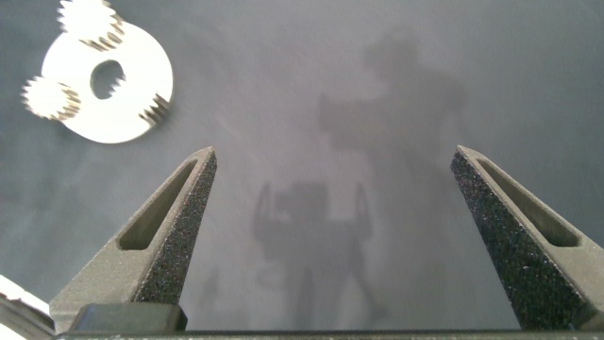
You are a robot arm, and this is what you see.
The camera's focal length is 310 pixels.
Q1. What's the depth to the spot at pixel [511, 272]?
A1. Approx. 9.0 cm.

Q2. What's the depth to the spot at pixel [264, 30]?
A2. Approx. 36.0 cm.

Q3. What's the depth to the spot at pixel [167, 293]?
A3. Approx. 8.1 cm.

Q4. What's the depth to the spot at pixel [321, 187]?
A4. Approx. 35.4 cm.

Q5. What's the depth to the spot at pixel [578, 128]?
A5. Approx. 35.5 cm.

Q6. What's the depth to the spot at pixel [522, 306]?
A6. Approx. 8.4 cm.

